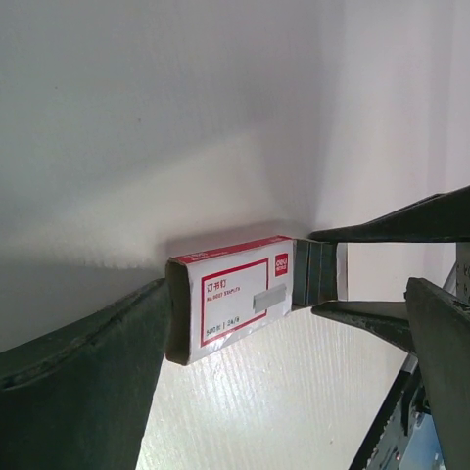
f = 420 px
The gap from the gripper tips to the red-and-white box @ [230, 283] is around 2.9 cm.
